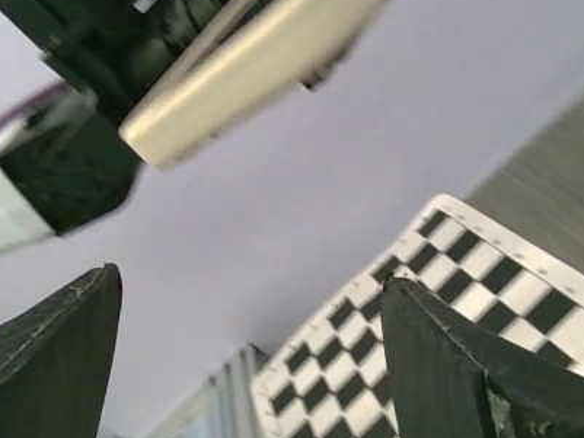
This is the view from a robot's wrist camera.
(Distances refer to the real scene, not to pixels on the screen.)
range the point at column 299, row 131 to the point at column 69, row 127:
45.7 cm
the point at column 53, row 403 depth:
10.2 cm
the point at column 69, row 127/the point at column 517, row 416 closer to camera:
the point at column 517, row 416
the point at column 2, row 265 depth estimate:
75.0 cm
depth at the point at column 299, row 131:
74.3 cm
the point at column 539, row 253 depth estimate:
58.4 cm
